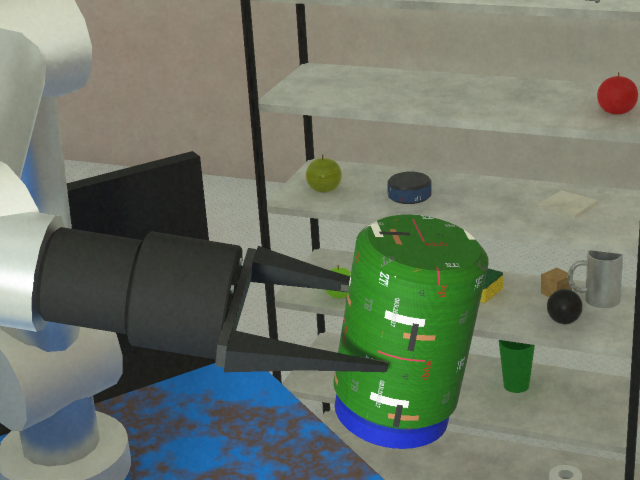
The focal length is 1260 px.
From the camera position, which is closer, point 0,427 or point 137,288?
point 137,288

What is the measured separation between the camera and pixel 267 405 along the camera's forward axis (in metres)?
1.299

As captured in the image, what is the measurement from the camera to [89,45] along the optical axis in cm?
101.0

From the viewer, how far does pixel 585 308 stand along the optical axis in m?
2.438

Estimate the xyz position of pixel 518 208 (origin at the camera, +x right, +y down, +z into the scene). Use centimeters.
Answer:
(37.3, -5.9, 236.9)

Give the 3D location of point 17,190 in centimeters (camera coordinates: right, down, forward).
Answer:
(-18.5, -3.0, 77.1)

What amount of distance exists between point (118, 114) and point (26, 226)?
3.608 m

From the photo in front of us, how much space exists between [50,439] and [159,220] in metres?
0.327

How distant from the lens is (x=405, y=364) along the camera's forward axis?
2.415 feet

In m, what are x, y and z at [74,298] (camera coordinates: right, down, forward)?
(-0.146, 0.035, 0.750)

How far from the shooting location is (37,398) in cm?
110.3

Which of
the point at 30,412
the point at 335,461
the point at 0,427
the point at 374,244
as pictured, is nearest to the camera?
the point at 374,244

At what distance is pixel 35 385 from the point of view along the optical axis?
110.0 centimetres

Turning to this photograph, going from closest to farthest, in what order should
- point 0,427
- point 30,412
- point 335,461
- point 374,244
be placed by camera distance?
point 374,244
point 30,412
point 335,461
point 0,427

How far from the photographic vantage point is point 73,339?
1.126 m

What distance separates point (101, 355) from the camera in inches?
44.96

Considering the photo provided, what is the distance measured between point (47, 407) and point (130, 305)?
41.3 centimetres

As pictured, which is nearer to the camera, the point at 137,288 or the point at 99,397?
the point at 137,288

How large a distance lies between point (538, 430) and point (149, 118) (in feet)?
7.264

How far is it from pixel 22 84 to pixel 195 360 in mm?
629

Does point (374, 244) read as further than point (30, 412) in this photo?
No

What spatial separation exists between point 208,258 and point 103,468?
47.7 centimetres

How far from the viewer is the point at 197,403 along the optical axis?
1.310m
